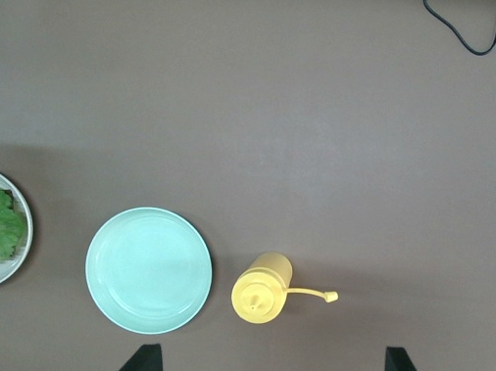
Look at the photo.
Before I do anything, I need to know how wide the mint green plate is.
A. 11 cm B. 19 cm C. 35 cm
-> B
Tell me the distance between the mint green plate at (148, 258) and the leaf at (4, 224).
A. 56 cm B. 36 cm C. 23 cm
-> C
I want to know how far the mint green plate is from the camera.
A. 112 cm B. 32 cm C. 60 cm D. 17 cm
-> C
